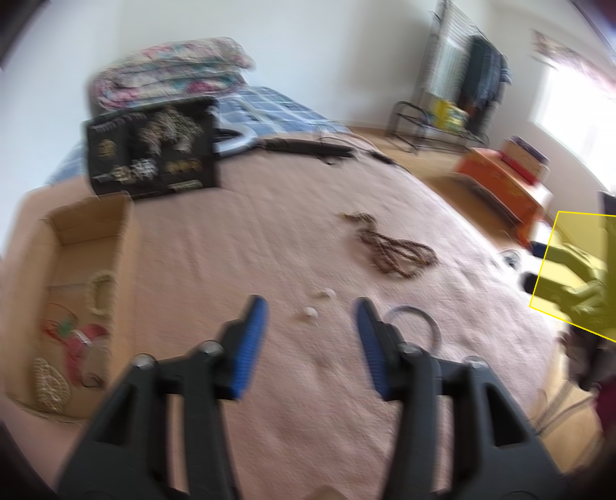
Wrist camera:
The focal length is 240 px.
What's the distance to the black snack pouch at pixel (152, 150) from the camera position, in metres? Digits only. 0.290
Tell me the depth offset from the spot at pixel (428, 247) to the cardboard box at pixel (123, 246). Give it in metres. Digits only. -0.149
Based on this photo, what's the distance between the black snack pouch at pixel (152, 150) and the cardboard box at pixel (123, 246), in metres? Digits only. 0.193
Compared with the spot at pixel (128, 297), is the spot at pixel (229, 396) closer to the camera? Yes.
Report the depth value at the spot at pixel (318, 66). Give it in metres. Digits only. 1.402
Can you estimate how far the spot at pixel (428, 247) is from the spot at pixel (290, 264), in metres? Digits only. 0.211
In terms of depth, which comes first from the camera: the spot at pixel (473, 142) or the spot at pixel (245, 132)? spot at pixel (245, 132)
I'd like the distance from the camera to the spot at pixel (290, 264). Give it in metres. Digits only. 0.277
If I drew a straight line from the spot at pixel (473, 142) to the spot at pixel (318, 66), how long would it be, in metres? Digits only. 2.256
